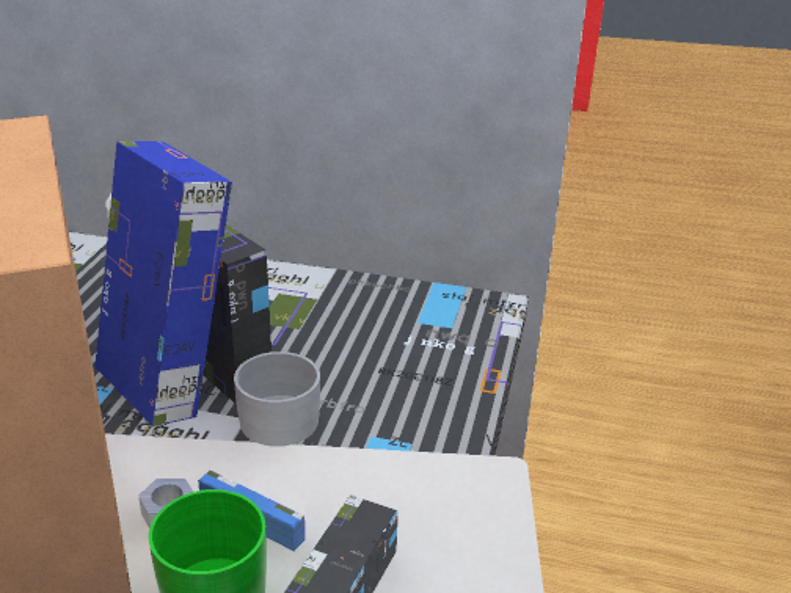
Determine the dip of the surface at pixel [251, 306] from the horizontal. 90 degrees
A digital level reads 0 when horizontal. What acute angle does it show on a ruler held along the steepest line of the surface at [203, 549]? 85 degrees
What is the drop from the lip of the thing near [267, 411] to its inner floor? 38 mm
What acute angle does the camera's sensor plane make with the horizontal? 59 degrees
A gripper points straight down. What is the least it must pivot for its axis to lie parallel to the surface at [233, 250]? 90 degrees
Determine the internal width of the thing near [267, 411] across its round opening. 57 mm
